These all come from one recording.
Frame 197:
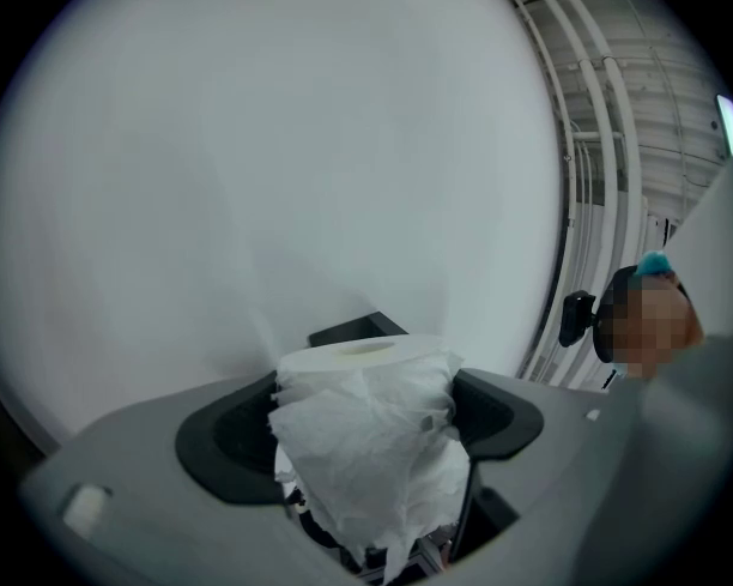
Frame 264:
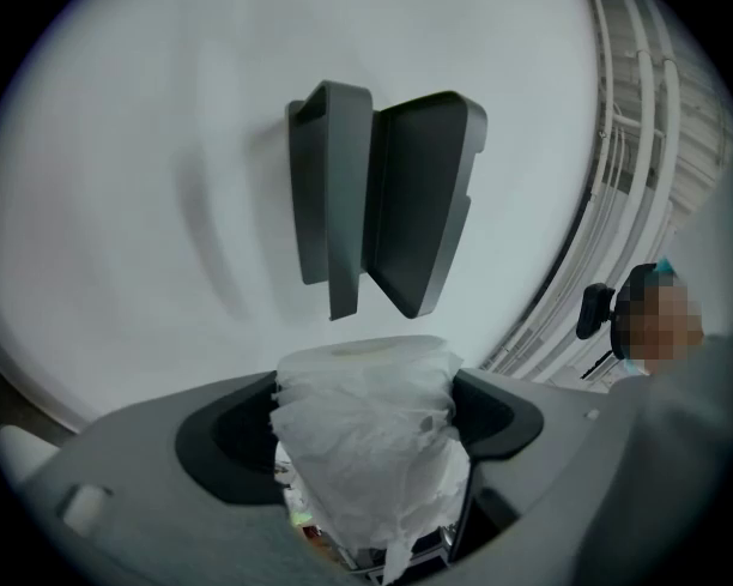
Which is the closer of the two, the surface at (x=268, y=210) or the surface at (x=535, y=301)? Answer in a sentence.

Checking the surface at (x=268, y=210) against the surface at (x=535, y=301), the one with less depth is the surface at (x=268, y=210).

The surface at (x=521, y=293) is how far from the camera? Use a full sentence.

The distance from the camera to the surface at (x=521, y=293) comes out to 0.788 m.

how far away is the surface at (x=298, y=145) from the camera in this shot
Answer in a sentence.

The range from the camera to the surface at (x=298, y=145) is 0.113 m.

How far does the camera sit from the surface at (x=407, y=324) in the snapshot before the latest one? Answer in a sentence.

The surface at (x=407, y=324) in the snapshot before the latest one sits 0.288 m from the camera.

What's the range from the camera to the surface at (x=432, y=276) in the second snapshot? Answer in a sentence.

The surface at (x=432, y=276) in the second snapshot is at a depth of 0.137 m.

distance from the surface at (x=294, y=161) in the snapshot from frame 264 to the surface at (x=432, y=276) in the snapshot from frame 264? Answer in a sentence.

The actual distance between the surface at (x=294, y=161) in the snapshot from frame 264 and the surface at (x=432, y=276) in the snapshot from frame 264 is close to 0.147 m.

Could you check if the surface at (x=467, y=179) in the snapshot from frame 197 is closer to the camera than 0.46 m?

yes

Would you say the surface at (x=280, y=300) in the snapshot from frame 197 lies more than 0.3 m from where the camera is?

no

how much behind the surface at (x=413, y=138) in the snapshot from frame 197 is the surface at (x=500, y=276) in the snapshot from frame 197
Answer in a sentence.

Relative to the camera, the surface at (x=500, y=276) in the snapshot from frame 197 is deeper than the surface at (x=413, y=138) in the snapshot from frame 197 by 0.234 m.

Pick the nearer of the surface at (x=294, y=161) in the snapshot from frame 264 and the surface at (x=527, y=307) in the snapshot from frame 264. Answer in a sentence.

Looking at the surface at (x=294, y=161) in the snapshot from frame 264 and the surface at (x=527, y=307) in the snapshot from frame 264, what sits nearer the lens is the surface at (x=294, y=161) in the snapshot from frame 264.

